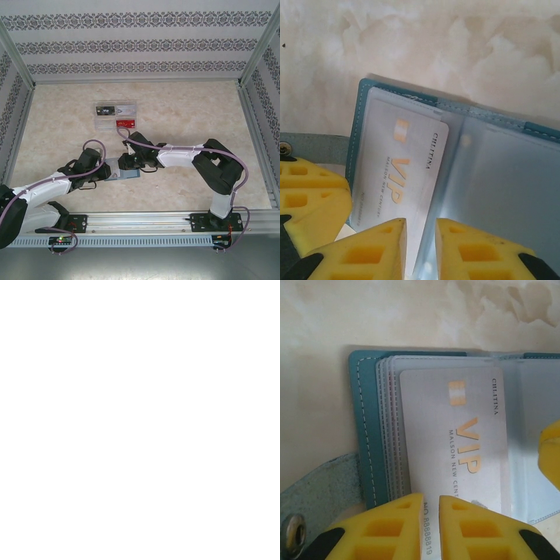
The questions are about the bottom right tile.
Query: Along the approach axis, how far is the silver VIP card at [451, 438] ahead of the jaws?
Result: 23 mm
